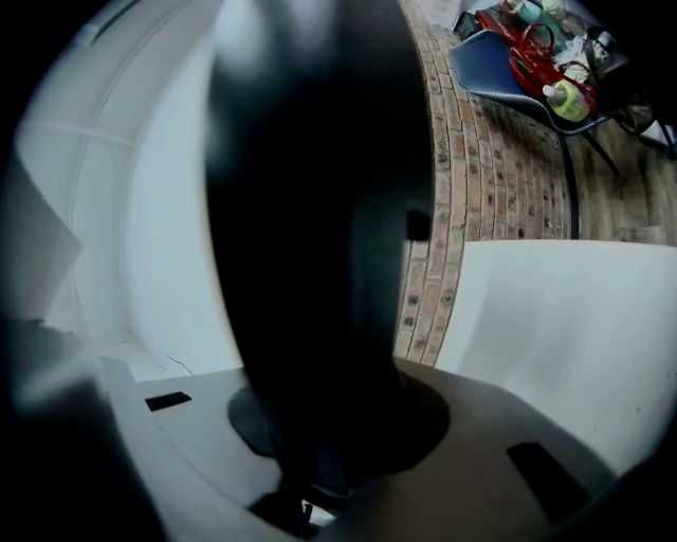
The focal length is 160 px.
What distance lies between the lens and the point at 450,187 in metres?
0.53

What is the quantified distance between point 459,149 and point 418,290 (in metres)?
0.64

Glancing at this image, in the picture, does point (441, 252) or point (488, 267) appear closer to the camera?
point (488, 267)

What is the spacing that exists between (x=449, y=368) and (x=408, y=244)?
20.62 inches

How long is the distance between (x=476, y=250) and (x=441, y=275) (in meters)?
0.17

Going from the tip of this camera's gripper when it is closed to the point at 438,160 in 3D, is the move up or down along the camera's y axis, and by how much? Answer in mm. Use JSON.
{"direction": "up", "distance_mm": 525}

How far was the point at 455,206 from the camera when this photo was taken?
0.53 m

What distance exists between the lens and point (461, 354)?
46.2 cm

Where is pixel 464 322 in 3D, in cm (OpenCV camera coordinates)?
(45.2, 16.8, 48.3)

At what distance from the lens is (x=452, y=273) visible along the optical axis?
56.9 centimetres

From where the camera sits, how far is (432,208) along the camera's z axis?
0.56m

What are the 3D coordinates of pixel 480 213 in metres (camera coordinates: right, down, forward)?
(0.573, -0.250, 0.507)

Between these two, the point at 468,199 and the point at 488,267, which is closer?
the point at 488,267

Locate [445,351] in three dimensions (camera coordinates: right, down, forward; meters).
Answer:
(0.447, 0.320, 0.568)

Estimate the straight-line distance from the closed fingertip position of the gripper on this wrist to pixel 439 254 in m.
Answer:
0.63

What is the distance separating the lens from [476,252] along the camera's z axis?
45.9 centimetres

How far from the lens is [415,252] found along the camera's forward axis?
598 mm

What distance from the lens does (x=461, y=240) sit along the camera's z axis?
54.3 cm

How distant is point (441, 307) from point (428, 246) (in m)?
0.26

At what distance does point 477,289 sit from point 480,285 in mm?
20

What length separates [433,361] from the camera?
2.055ft

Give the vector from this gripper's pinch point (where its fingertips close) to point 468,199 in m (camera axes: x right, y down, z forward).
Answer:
(0.525, -0.357, 0.407)

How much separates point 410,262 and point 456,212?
276mm

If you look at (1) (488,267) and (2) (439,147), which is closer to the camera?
(1) (488,267)
